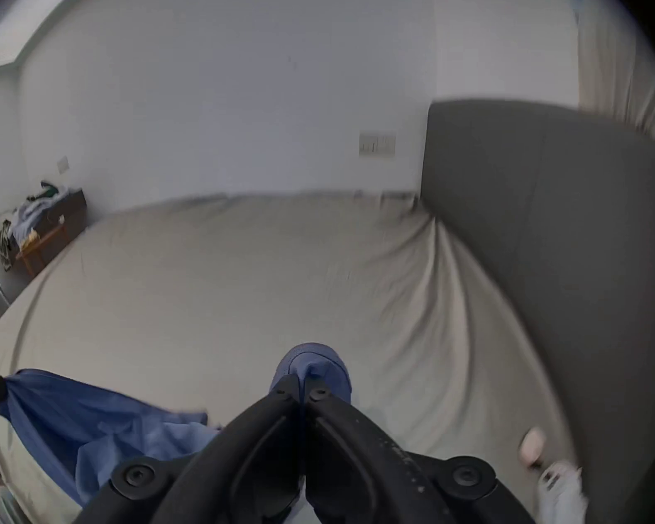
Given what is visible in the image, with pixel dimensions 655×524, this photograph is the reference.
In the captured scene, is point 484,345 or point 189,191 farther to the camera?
point 189,191

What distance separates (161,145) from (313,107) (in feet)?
2.76

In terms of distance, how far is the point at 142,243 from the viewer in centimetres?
75.7

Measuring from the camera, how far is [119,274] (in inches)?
22.89

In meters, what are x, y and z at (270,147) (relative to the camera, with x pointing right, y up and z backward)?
(-0.264, 0.563, -1.040)

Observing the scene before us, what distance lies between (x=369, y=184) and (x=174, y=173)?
3.500 feet

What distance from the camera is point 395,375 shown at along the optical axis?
1.210ft

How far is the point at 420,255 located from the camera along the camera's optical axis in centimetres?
68.7

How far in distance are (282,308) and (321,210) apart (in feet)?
1.86

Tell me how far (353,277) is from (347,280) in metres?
0.02

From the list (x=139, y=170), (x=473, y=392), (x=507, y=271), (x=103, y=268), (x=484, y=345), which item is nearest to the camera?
(x=473, y=392)

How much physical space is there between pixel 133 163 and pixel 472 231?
1.72 m

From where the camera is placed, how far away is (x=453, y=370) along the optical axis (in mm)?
368

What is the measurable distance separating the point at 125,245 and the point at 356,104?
1.20 meters

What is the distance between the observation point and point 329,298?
528mm

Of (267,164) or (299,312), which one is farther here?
(267,164)

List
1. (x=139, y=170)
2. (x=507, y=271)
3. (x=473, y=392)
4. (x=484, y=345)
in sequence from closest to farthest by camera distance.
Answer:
(x=473, y=392)
(x=484, y=345)
(x=507, y=271)
(x=139, y=170)

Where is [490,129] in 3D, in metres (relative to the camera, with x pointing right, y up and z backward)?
(0.478, 0.387, -0.511)

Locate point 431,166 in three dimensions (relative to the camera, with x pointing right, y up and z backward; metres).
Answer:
(0.478, 0.437, -0.965)

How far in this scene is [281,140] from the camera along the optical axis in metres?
1.02

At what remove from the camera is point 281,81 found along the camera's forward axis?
86.5cm

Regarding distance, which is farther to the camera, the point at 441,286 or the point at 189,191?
the point at 189,191

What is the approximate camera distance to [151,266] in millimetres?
622
